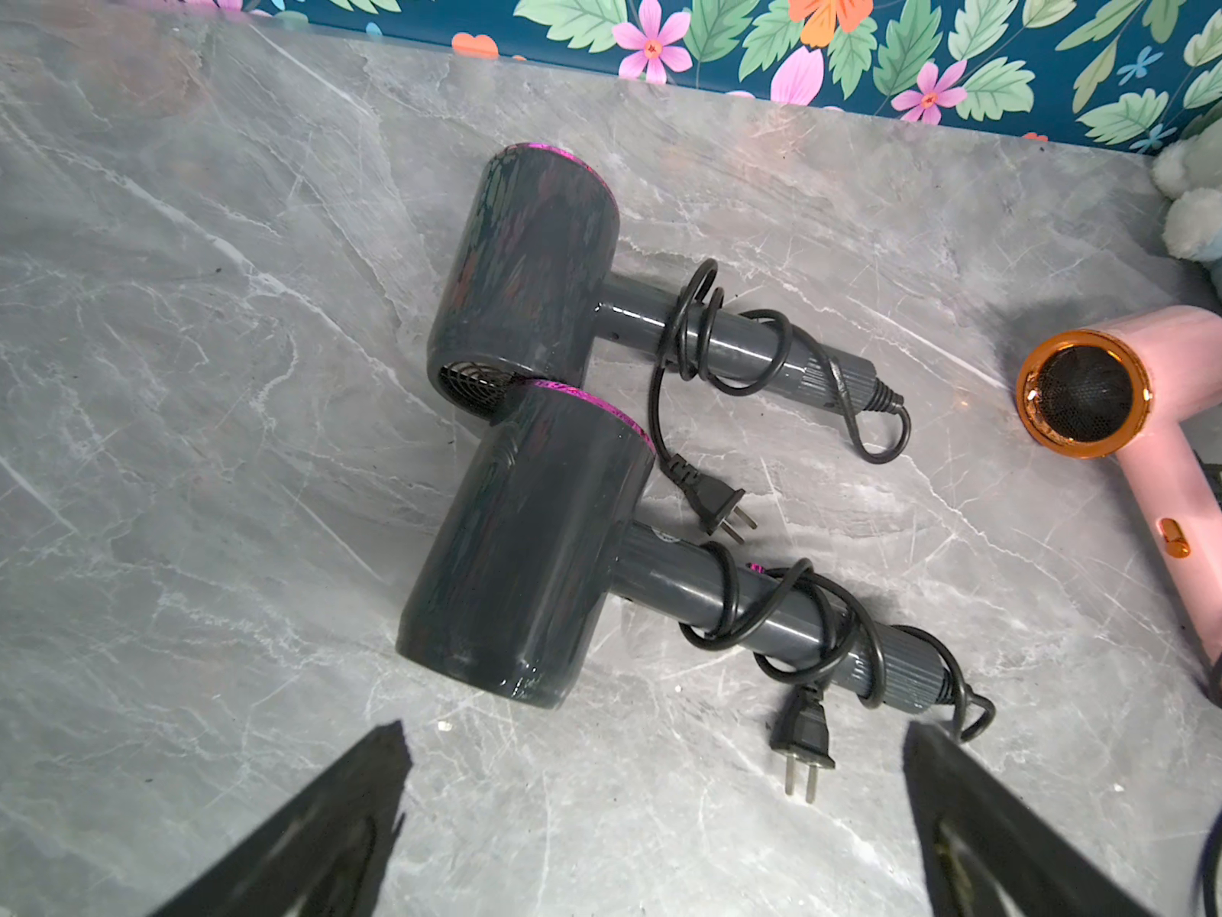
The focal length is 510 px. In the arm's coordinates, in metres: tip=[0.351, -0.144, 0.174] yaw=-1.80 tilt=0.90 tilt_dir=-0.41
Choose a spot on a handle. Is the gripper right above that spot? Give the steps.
Handle: pixel (1205, 562)
Where the gripper would land: (589, 723)
Gap right in the picture ≈ 0.357 m
Gap up in the picture ≈ 0.078 m
Picture right, in the arm's axes = (cos(yaw), sin(yaw)) = (cos(-1.80), sin(-1.80)) = (-0.227, -0.974)
Picture up, in the arm's axes = (-sin(yaw), cos(yaw)) = (0.974, -0.227)
Move = gap right * picture right + gap up * picture up = 0.357 * (-0.227, -0.974) + 0.078 * (0.974, -0.227) = (-0.005, -0.365) m
New position = tip + move = (0.351, -0.144) + (-0.005, -0.365) = (0.346, -0.509) m
Distance to move = sqrt((-0.005)^2 + (-0.365)^2) = 0.365 m
Lined up (within 0.02 m)? 0.365 >= 0.02, so no
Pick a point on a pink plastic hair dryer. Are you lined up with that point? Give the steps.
Pink plastic hair dryer: pixel (1113, 380)
Where the gripper would land: (589, 723)
Gap right in the picture ≈ 0.311 m
Gap up in the picture ≈ 0.179 m
Picture right, in the arm's axes = (cos(yaw), sin(yaw)) = (cos(-1.80), sin(-1.80)) = (-0.227, -0.974)
Picture up, in the arm's axes = (-sin(yaw), cos(yaw)) = (0.974, -0.227)
Move = gap right * picture right + gap up * picture up = 0.311 * (-0.227, -0.974) + 0.179 * (0.974, -0.227) = (0.104, -0.344) m
New position = tip + move = (0.351, -0.144) + (0.104, -0.344) = (0.455, -0.488) m
Distance to move = sqrt(0.104^2 + (-0.344)^2) = 0.359 m
Lined up (within 0.02 m)? 0.359 >= 0.02, so no
